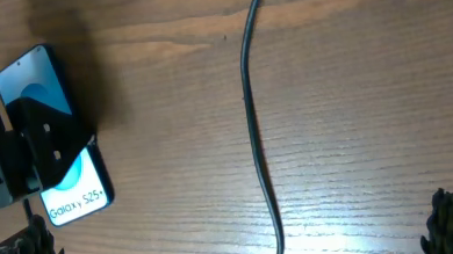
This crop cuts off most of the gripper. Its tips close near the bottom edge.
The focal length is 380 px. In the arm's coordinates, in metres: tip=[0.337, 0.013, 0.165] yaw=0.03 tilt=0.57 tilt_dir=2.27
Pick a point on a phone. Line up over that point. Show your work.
Phone: pixel (31, 78)
Going straight down, the gripper lands at: (324, 160)
Offset right in the picture ≈ -0.257 m
Offset up in the picture ≈ 0.061 m
Picture right, in the arm's axes = (cos(yaw), sin(yaw)) = (cos(0.03), sin(0.03)) = (1.000, 0.030)
Picture up, in the arm's axes = (-sin(yaw), cos(yaw)) = (-0.030, 1.000)
Move = offset right · picture right + offset up · picture up = -0.257 · (1.000, 0.030) + 0.061 · (-0.030, 1.000) = (-0.259, 0.053) m
New position = tip + move = (0.337, 0.013) + (-0.259, 0.053) = (0.078, 0.066) m
Length of the move = √((-0.259)² + 0.053²) = 0.264 m
Lined up already (within 0.02 m)? 0.264 ≥ 0.02, so no
